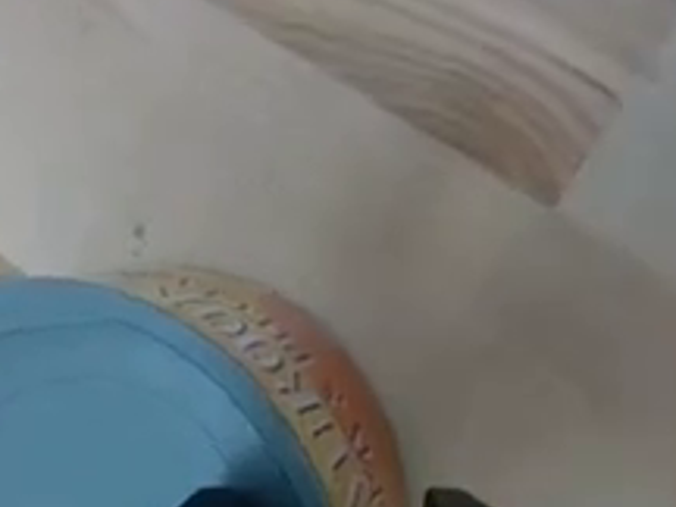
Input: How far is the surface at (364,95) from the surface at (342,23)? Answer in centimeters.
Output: 0.9
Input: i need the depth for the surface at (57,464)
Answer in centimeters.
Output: 11.6
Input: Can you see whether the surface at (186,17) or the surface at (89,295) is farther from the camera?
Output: surface at (186,17)
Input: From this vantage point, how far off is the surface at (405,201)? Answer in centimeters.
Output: 12.6
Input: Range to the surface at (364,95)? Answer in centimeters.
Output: 12.7
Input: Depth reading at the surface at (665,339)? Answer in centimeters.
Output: 12.0
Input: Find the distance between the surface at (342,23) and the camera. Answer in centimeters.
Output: 12.7
